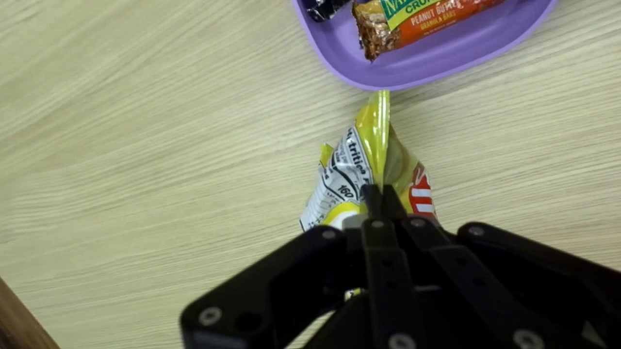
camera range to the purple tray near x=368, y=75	0.31 m
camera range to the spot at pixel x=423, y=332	0.07 m
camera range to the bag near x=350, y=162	0.17 m
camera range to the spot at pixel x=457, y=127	0.31 m
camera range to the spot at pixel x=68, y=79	0.41 m
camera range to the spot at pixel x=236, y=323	0.09 m
